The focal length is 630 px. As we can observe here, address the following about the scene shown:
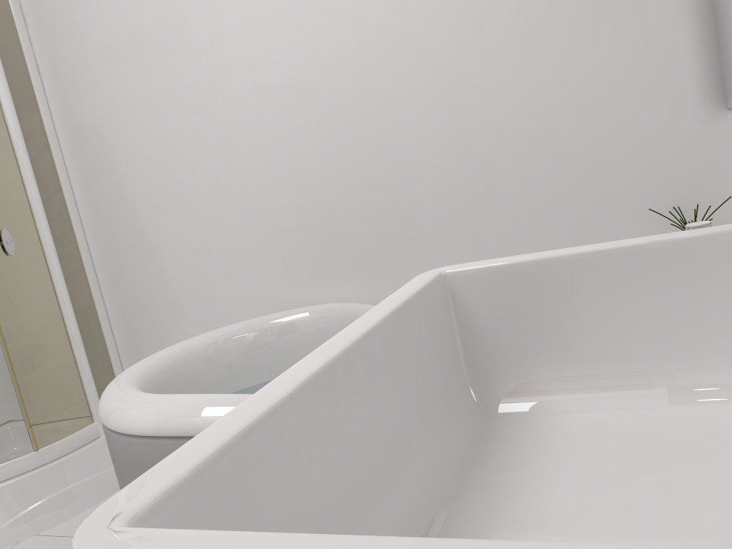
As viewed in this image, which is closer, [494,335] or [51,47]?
[494,335]

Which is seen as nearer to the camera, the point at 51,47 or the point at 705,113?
the point at 705,113

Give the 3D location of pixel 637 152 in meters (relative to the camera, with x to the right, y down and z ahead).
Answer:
(0.82, -0.37, 1.92)

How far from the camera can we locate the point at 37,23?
267cm

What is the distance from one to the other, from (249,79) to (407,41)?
625 mm

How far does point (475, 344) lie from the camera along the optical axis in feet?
2.79

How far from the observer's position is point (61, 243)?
105 inches

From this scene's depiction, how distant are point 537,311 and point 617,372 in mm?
121

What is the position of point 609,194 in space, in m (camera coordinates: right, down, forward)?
(0.76, -0.25, 1.97)

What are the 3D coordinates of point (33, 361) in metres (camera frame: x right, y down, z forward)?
(-1.31, 0.34, 2.50)

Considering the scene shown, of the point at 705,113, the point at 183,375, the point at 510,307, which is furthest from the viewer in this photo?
the point at 183,375

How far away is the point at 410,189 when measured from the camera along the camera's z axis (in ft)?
7.26

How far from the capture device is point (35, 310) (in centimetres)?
253

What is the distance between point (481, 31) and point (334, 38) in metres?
0.51

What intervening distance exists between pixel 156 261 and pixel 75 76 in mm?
844

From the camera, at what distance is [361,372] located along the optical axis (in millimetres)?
582

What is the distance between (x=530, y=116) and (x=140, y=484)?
1.88m

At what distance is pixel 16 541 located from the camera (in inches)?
95.3

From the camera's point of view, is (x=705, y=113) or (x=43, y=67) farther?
(x=43, y=67)

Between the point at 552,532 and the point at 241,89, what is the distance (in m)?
2.13

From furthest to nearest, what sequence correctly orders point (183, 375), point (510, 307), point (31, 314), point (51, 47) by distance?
1. point (51, 47)
2. point (31, 314)
3. point (183, 375)
4. point (510, 307)

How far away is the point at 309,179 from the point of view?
2.35 metres

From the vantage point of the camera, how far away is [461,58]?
205cm
